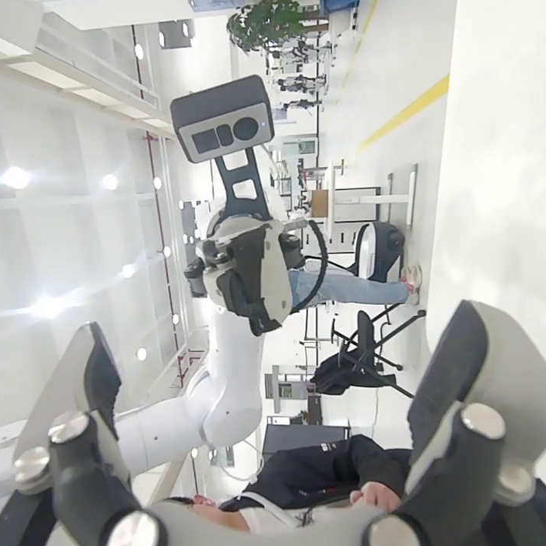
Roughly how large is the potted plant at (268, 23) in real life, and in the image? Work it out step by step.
True size ≈ 108.4 cm
Edge pixels: (230, 38), (303, 10)
Apparent size = √((303 − 230)² + (38 − 10)²) = 78 px
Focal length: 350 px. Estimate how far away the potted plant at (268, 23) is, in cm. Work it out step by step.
Depth = focal length × true size / apparent size = 350 × 108.4 / 78 = 486.4 cm
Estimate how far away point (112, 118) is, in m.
5.814
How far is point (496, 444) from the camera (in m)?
0.069
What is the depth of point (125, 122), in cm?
612.2
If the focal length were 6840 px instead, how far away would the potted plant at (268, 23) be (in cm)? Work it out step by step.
Depth = focal length × true size / apparent size = 6840 × 108.4 / 78 = 9505.8 cm
